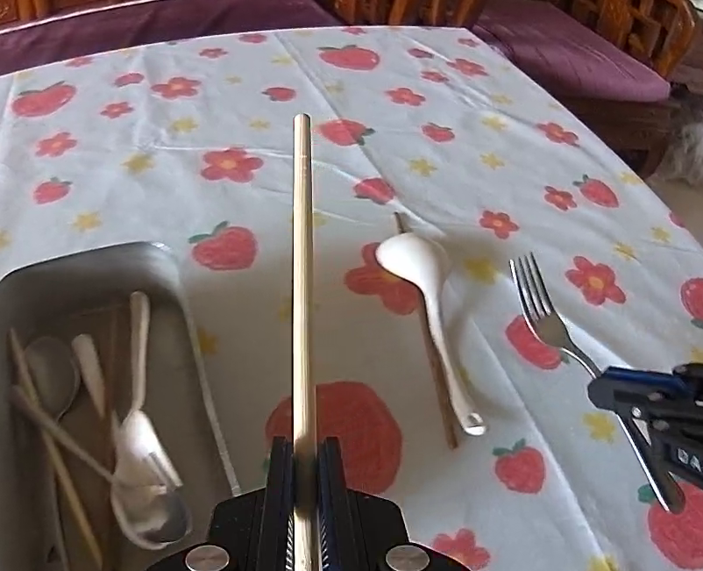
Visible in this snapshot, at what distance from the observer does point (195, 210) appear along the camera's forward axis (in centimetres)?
42.2

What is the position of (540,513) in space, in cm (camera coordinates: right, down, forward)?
(11.5, 13.2, 28.6)

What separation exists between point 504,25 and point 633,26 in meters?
0.47

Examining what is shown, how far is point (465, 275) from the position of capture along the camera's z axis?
1.343 feet

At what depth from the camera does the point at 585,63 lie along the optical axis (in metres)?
1.03

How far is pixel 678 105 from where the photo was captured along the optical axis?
1192mm

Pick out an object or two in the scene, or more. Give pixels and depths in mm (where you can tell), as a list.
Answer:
- tabletop [98, 135]: 484 mm
- long metal tray [183, 339]: 336 mm
- dark brown chopstick [439, 382]: 340 mm
- white soup spoon [435, 312]: 364 mm
- pale wooden chopstick [301, 267]

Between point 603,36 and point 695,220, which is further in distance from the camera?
point 695,220

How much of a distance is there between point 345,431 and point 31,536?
19.0 centimetres

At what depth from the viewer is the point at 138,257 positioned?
31.9 centimetres

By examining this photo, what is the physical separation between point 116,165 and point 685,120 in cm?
175.9

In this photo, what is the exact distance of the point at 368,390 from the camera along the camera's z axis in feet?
1.08

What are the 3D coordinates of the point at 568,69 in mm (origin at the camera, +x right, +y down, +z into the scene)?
(456, -451, 997)

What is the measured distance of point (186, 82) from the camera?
573mm

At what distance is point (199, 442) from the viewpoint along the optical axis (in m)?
0.29

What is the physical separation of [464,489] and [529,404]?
0.08m

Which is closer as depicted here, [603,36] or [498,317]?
[498,317]

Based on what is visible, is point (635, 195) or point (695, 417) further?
point (635, 195)
